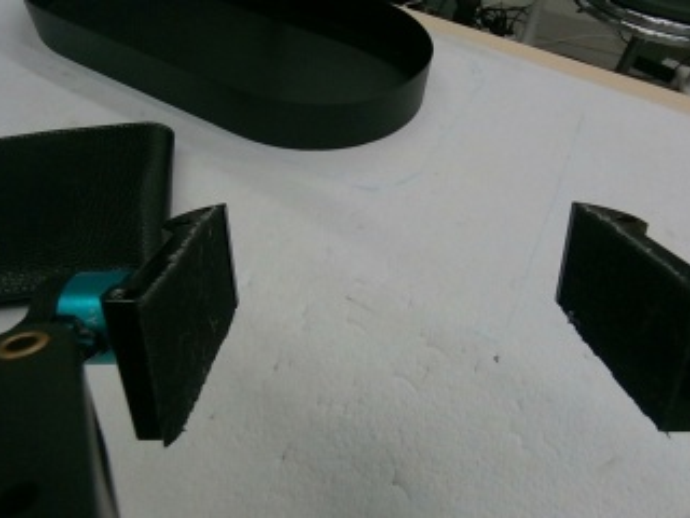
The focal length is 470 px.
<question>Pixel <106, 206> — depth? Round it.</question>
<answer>About 21 cm.</answer>
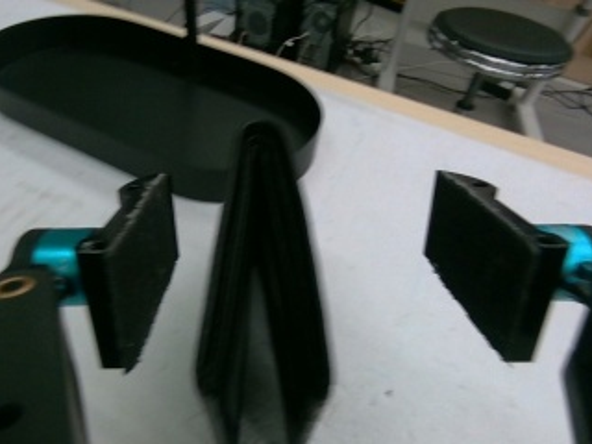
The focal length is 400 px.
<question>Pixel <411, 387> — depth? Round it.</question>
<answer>About 20 cm.</answer>
